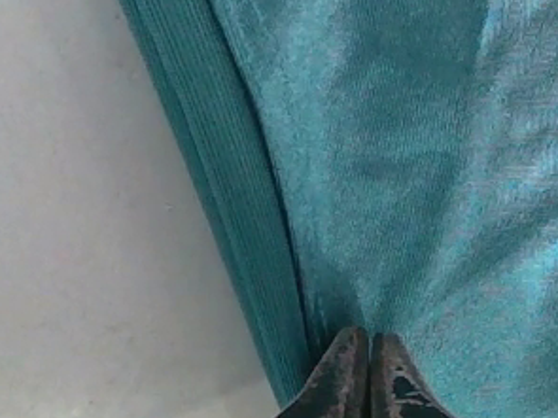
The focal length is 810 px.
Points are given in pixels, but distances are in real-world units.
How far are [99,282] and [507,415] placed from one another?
0.11 m

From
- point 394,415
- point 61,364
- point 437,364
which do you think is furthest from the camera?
point 437,364

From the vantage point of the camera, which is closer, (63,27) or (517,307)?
(63,27)

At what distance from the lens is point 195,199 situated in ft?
0.41

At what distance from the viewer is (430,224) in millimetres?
151

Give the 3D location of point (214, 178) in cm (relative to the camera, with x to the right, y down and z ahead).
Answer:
(-0.9, -0.4, 12.2)

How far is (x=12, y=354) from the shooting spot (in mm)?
118

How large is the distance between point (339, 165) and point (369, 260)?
20 millimetres

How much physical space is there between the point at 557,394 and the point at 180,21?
0.429 ft

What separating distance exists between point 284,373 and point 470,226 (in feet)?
0.15

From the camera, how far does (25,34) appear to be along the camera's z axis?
0.10m

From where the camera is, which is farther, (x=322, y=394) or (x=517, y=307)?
(x=517, y=307)

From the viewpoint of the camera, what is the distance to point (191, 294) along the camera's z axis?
131 mm

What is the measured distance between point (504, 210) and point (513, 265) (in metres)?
0.01

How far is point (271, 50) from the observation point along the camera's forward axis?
121 millimetres

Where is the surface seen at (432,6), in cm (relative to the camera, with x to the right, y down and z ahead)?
(2.6, -3.4, 13.5)

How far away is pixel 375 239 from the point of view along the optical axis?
14.6 centimetres

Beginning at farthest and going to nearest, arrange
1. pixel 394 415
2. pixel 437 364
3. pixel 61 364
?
pixel 437 364, pixel 61 364, pixel 394 415

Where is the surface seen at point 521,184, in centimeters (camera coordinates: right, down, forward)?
(4.9, -0.5, 16.0)

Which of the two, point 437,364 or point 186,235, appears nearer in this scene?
point 186,235

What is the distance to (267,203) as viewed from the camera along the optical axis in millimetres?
130

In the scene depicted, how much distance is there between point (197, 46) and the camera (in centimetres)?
11.5
